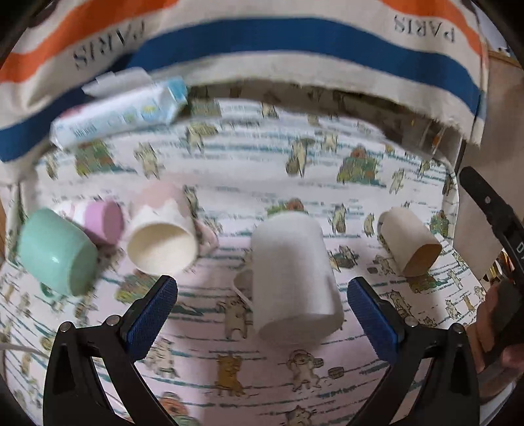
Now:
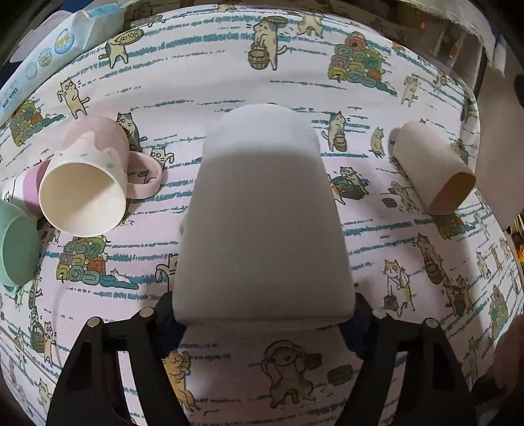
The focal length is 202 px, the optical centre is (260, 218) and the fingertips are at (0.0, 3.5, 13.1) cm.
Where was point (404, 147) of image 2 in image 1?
[388, 228]
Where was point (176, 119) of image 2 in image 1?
[226, 199]
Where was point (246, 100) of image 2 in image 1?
[280, 194]
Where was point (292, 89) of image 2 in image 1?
[312, 189]
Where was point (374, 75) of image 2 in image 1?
[369, 175]
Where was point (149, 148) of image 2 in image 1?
[203, 217]
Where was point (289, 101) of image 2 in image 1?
[308, 197]
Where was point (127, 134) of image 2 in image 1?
[190, 204]
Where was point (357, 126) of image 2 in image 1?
[354, 214]
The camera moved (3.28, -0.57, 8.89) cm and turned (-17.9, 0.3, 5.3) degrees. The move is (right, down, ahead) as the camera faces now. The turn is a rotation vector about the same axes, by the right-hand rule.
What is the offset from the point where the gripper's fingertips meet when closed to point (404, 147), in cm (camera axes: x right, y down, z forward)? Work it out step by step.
Same point in image 1: (388, 228)
Lens distortion: too large to triangulate
Depth by eye ≈ 19.2 cm
Right of the camera ≈ 17.9 cm
Down from the camera ≈ -8.8 cm
Offset = (right, down, depth) − fingertips = (17.9, -8.8, 19.2) − (0.0, 3.5, 13.1) = (17.9, -12.3, 6.1) cm
Would closing now pinch that exact spot? no
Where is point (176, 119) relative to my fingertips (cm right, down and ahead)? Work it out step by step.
Same point in image 1: (226, 199)
Lens distortion: too large to triangulate
Depth by eye ≈ 17.2 cm
Right of the camera ≈ -8.5 cm
Down from the camera ≈ -10.0 cm
Offset = (right, down, depth) − fingertips = (-8.5, -10.0, 17.2) − (0.0, 3.5, 13.1) = (-8.5, -13.5, 4.1) cm
Would closing now pinch that exact spot? no
